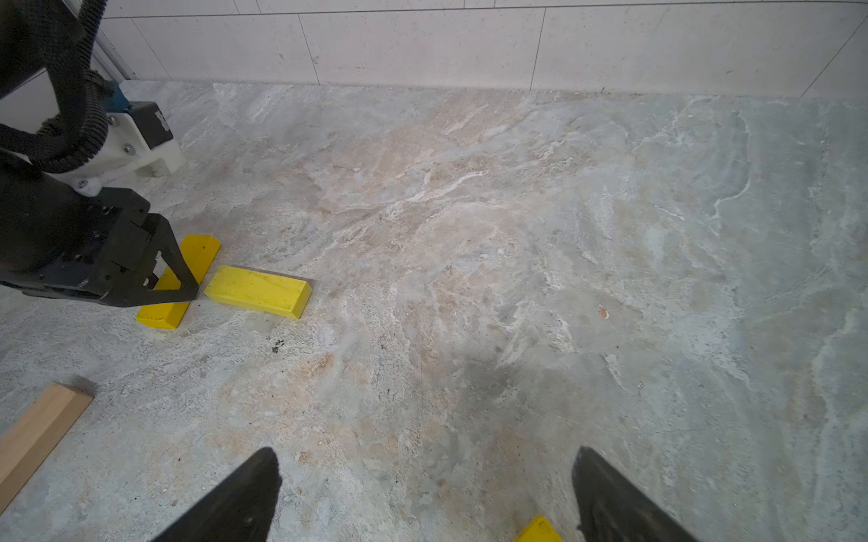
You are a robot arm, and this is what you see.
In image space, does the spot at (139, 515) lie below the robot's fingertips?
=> Yes
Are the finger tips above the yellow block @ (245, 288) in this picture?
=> No
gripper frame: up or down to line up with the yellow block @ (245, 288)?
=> Down
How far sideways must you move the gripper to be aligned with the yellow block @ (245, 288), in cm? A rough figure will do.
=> Left 16 centimetres
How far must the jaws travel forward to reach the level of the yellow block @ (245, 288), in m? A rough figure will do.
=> ~0.17 metres
